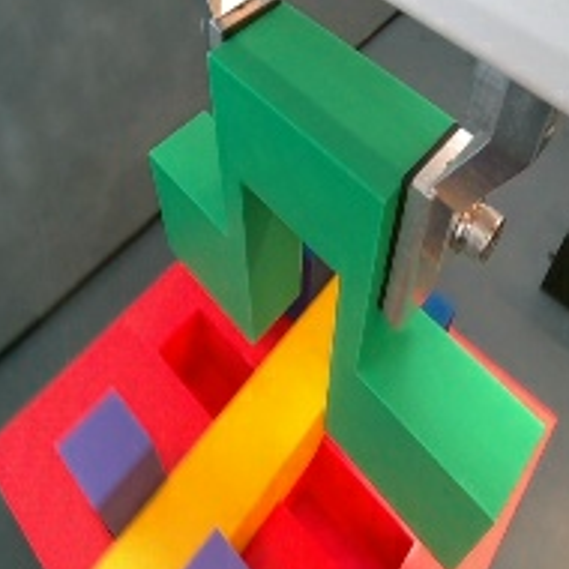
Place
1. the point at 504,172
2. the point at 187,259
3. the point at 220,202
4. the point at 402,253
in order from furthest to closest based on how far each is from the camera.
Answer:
the point at 187,259
the point at 220,202
the point at 402,253
the point at 504,172

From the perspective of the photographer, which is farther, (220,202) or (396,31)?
(396,31)

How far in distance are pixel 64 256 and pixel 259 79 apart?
0.293 m

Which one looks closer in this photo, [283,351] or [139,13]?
[283,351]

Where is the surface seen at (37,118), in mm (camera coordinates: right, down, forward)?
(-189, -95, 363)

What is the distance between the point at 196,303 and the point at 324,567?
145 millimetres

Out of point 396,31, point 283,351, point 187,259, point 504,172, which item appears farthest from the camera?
point 396,31

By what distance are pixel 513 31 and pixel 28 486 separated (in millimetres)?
272

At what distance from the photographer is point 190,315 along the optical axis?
0.301 meters

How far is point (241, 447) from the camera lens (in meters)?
0.228

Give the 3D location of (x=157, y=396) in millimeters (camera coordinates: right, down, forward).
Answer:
(-74, 49, 274)

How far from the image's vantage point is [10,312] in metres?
0.352

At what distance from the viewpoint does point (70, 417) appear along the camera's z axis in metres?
0.268

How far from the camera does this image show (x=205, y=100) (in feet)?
1.430

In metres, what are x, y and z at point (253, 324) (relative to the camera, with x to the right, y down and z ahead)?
(-0.014, 0.013, 0.206)

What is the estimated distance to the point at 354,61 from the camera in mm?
137

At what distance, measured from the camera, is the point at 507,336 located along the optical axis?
0.354 metres

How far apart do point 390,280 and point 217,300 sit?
0.112 meters

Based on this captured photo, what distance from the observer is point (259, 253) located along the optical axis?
184 mm

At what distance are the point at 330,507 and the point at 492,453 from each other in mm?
161

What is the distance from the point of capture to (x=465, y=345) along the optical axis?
11.38 inches

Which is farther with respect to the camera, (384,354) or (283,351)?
(283,351)

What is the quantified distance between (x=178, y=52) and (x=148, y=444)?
0.305m
